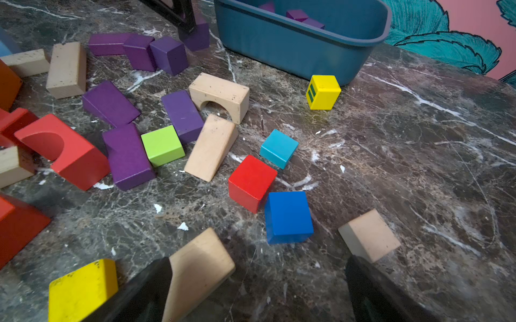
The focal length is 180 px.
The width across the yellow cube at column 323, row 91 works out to 4.1cm.
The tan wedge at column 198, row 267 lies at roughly 11.0cm from the camera.
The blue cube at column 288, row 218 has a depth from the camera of 13.0cm.
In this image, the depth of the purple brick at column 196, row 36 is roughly 23.9cm.
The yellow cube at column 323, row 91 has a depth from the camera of 21.4cm.
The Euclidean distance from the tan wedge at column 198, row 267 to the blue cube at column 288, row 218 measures 6.6cm.
